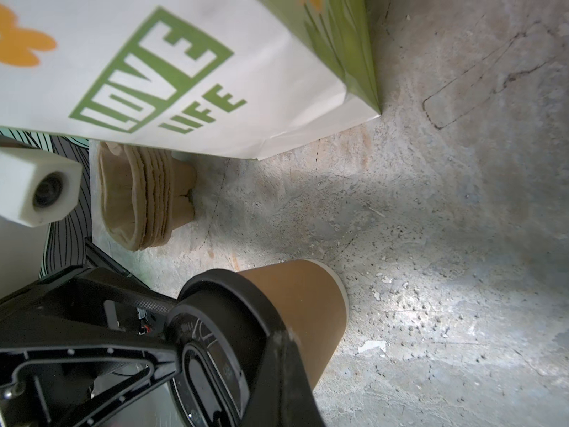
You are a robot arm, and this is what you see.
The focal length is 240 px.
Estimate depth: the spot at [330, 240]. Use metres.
0.184 metres.
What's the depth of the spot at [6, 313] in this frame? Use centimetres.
11.2 centimetres.
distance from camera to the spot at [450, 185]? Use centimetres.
13.7 centimetres.
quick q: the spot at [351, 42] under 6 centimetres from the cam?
No.
